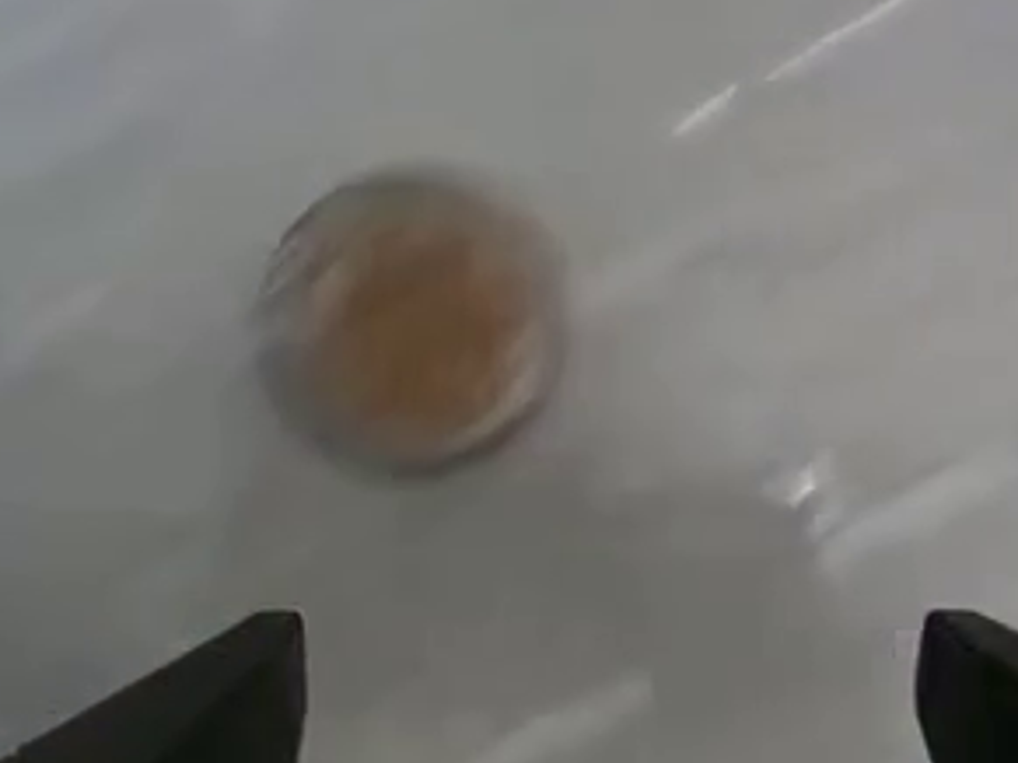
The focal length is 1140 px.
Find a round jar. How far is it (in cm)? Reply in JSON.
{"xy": [418, 327], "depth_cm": 18.4}
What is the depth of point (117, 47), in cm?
19.1
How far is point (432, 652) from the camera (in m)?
0.196
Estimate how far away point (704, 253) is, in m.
0.195
